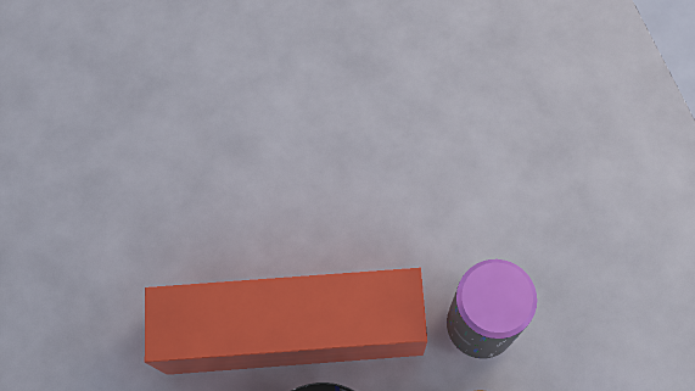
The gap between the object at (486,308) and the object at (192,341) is 0.024 m.
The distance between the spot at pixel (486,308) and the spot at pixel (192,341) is 0.247 m.
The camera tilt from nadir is 19°.
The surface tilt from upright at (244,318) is 90°.
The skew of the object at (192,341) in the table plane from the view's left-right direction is 4°.
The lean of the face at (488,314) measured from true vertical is 90°.
